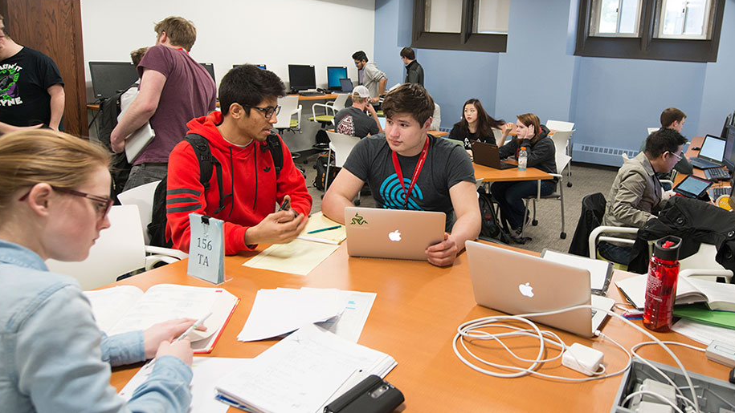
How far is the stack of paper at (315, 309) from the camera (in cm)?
153.0
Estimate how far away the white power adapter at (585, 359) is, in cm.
134.5
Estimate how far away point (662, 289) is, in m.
1.519
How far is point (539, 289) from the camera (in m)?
1.503
